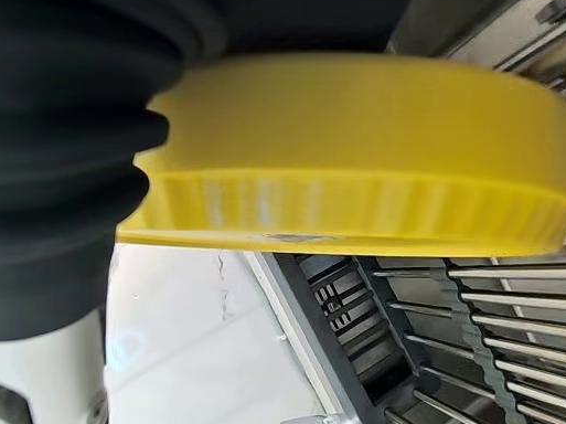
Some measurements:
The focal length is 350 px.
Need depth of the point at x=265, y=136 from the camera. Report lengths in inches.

2.8in

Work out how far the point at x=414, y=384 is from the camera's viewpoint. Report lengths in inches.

13.5in

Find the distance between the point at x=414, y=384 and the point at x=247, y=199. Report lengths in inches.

13.5in

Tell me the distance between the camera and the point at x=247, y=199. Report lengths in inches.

3.0in

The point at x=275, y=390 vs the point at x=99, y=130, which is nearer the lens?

The point at x=99, y=130

